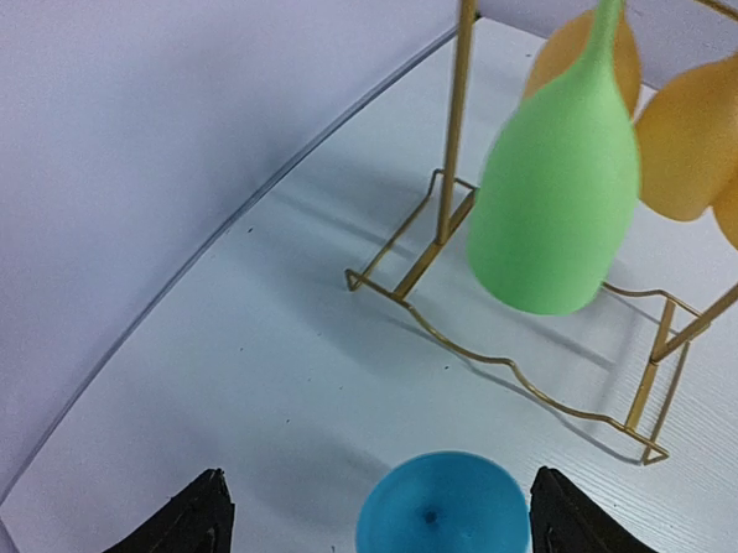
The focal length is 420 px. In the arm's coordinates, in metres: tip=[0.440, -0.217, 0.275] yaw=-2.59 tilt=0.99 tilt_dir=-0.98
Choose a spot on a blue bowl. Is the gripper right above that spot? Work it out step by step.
Blue bowl: at (416, 512)
Going straight down, the gripper lands at: (396, 503)
Error right in the image ≈ 0.011 m
Error up in the image ≈ -0.005 m
Image right, in the arm's axes = (cos(yaw), sin(yaw)) = (cos(-2.59), sin(-2.59)) = (-0.852, -0.524)
Image up, in the arm's axes = (-sin(yaw), cos(yaw)) = (0.524, -0.852)
Move = error right · image right + error up · image up = 0.011 · (-0.852, -0.524) + (-0.005) · (0.524, -0.852) = (-0.012, -0.002) m
Goal = tip + move = (0.440, -0.217) + (-0.012, -0.002) = (0.428, -0.219) m
Length of the move = √((-0.012)² + (-0.002)²) = 0.012 m
Lined up (within 0.02 m)? 0.012 < 0.02, so yes
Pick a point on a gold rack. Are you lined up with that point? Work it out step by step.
Gold rack: at (695, 329)
Going straight down, the gripper lands at: (396, 503)
Error right in the image ≈ 0.233 m
Error up in the image ≈ 0.102 m
Image right, in the arm's axes = (cos(yaw), sin(yaw)) = (cos(-2.59), sin(-2.59)) = (-0.852, -0.524)
Image up, in the arm's axes = (-sin(yaw), cos(yaw)) = (0.524, -0.852)
Move = error right · image right + error up · image up = 0.233 · (-0.852, -0.524) + 0.102 · (0.524, -0.852) = (-0.145, -0.209) m
Goal = tip + move = (0.440, -0.217) + (-0.145, -0.209) = (0.295, -0.426) m
Length of the move = √((-0.145)² + (-0.209)²) = 0.254 m
Lined up (within 0.02 m)? 0.254 ≥ 0.02, so no
